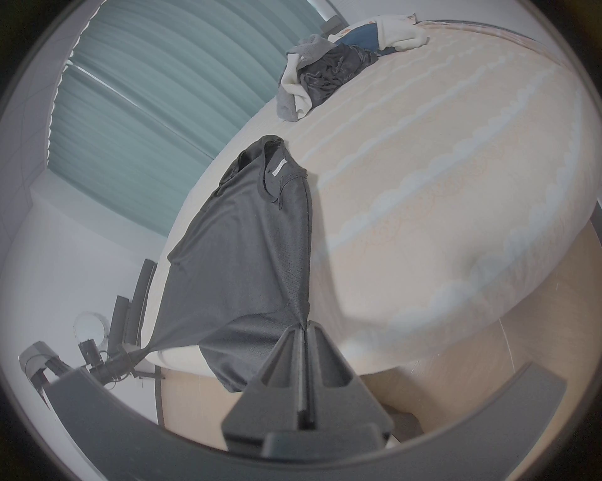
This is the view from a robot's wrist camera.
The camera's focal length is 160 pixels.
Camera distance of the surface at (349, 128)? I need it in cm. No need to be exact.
Around 19 centimetres.

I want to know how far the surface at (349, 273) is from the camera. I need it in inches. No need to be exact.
Around 4 inches.

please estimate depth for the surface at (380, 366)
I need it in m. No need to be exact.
Around 0.08 metres.

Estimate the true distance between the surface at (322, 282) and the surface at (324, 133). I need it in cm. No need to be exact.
Around 22 centimetres.

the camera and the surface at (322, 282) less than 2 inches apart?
Nope.

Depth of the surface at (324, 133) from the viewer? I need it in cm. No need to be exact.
Around 22 centimetres.

